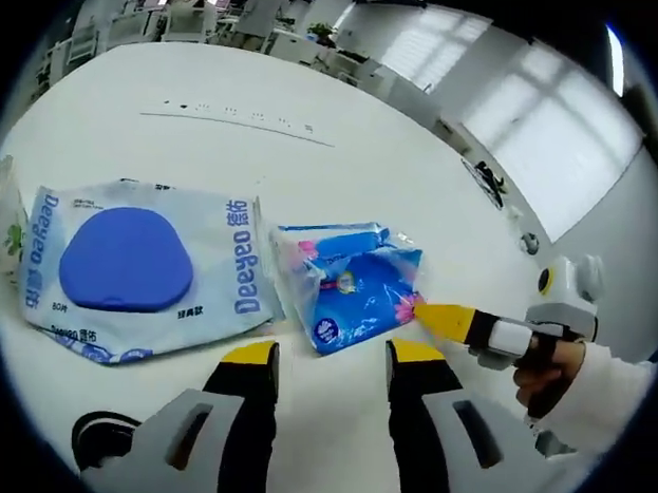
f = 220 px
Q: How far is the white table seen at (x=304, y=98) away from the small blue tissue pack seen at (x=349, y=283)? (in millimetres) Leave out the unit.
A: 415
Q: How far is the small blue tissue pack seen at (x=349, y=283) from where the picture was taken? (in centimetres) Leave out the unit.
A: 18.2
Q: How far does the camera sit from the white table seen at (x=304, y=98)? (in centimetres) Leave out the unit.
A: 40.1
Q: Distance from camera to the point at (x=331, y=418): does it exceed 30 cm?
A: no
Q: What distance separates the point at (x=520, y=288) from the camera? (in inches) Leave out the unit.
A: 18.9
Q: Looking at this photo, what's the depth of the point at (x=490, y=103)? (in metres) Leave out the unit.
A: 1.627
